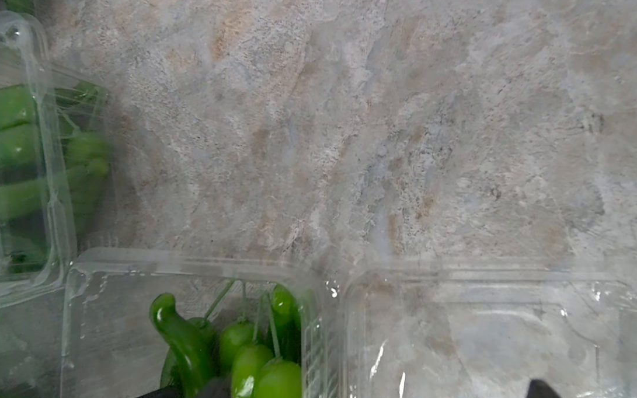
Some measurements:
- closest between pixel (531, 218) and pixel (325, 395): pixel (531, 218)
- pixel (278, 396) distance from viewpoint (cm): 18.5
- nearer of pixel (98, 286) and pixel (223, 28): pixel (223, 28)
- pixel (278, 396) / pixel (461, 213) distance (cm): 11.4
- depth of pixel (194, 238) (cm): 25.0
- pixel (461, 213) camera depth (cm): 18.3
